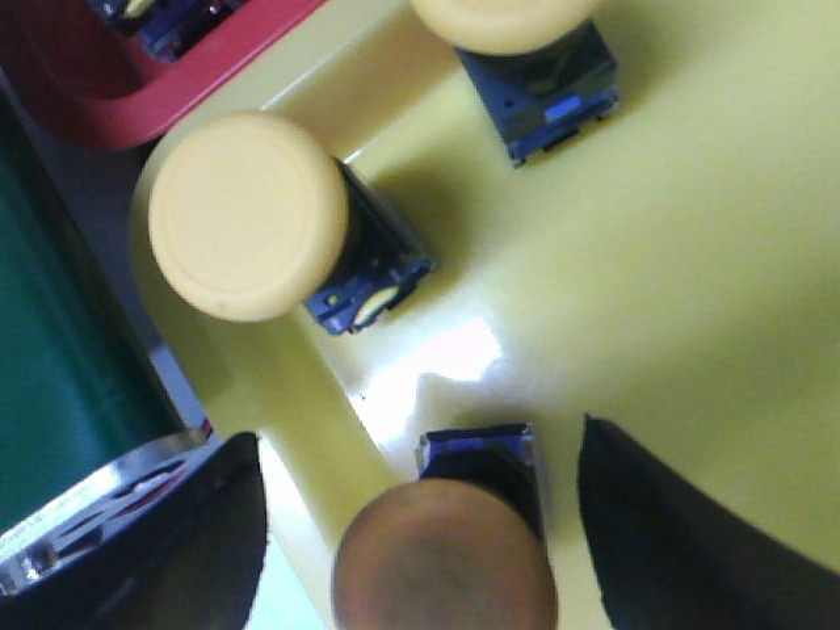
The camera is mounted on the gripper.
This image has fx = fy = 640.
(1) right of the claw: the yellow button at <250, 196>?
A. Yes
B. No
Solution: B
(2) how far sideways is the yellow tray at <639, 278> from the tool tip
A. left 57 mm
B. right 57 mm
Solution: B
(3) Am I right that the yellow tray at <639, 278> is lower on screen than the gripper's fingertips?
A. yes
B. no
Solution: B
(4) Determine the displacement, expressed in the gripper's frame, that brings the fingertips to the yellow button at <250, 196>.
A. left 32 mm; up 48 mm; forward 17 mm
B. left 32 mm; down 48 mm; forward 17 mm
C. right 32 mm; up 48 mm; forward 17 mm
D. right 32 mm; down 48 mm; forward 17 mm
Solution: A
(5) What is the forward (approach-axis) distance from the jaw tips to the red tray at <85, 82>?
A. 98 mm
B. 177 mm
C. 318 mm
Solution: A
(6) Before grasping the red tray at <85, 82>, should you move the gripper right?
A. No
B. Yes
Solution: A
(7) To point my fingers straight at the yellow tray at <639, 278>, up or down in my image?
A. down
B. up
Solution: B
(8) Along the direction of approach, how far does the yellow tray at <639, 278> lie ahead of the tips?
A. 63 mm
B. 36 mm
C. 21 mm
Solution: A
